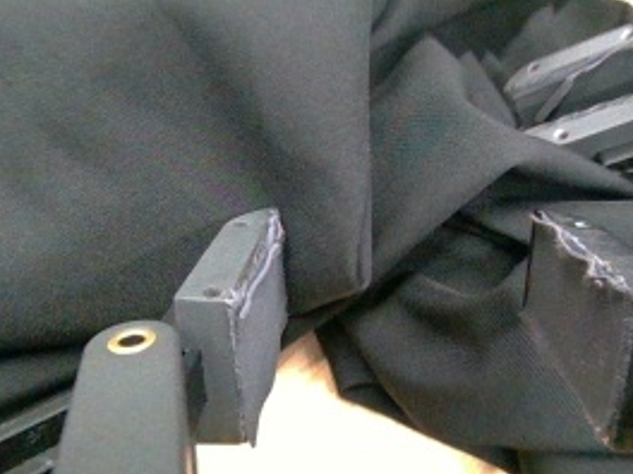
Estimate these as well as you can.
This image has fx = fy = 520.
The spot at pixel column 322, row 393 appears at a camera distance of 153 mm.
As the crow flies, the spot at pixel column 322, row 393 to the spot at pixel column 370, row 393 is 15 mm.
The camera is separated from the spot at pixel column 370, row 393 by 155 mm.
